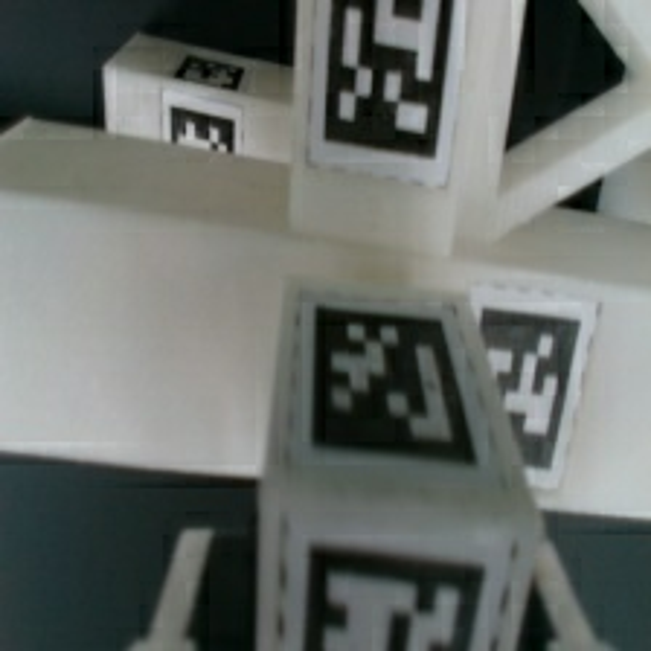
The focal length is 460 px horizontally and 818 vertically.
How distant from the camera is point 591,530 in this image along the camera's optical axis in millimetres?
226

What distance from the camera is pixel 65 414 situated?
0.089 metres

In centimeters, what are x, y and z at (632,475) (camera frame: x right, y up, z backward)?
(6.5, -1.9, -10.0)

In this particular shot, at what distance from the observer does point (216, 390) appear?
9.0 centimetres

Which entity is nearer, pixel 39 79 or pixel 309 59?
pixel 309 59

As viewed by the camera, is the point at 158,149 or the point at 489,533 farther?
the point at 158,149

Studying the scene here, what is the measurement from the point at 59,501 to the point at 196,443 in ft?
0.516

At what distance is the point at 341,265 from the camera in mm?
85

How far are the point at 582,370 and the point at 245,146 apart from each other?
104mm

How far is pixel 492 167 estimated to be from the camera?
0.300 ft

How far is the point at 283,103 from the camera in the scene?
0.147 m

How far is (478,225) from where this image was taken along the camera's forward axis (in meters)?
0.094

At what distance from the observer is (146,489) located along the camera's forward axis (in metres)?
0.211

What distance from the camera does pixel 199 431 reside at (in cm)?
9.2

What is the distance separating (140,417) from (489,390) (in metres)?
0.065

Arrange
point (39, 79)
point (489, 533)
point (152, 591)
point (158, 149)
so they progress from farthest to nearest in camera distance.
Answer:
point (152, 591)
point (39, 79)
point (158, 149)
point (489, 533)

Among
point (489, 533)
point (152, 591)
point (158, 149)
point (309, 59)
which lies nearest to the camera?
point (489, 533)

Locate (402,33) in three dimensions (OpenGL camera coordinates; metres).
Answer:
(0.012, 0.027, -0.078)

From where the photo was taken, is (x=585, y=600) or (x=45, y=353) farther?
(x=585, y=600)

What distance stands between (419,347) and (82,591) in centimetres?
21.3

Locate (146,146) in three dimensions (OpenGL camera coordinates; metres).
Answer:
(-0.041, 0.022, -0.103)

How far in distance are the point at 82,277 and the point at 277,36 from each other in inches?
4.12
